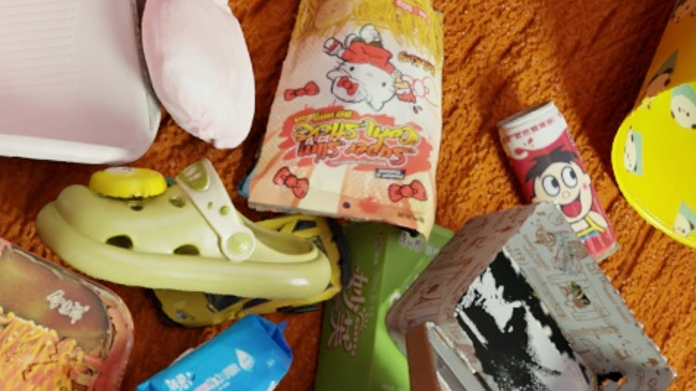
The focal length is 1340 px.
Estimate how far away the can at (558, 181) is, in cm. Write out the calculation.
Edges: (532, 106), (598, 260)
Physical span ≈ 13.7 cm
Span in the image = √((598 − 532)² + (260 − 106)²) = 168 px
Distance = focal length × physical span ÷ span in the image = 1340 × 13.7 ÷ 168 = 109.3 cm
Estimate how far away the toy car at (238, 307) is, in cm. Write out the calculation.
Edges: (150, 292), (339, 264)
Physical span ≈ 13.2 cm
Span in the image = √((339 − 150)² + (292 − 264)²) = 191 px
Distance = focal length × physical span ÷ span in the image = 1340 × 13.2 ÷ 191 = 92.6 cm
